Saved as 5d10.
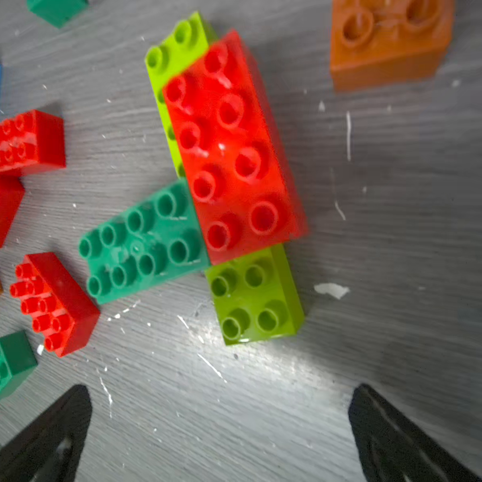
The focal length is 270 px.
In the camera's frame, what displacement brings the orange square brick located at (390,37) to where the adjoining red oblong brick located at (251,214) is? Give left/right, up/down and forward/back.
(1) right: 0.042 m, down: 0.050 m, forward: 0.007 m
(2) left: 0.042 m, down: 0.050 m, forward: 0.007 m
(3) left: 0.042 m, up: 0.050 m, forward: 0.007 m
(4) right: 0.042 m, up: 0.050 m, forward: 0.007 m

2

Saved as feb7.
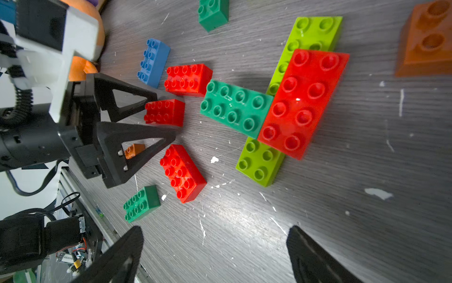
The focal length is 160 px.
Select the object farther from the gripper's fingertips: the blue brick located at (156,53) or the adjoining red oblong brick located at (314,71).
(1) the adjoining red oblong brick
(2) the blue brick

2

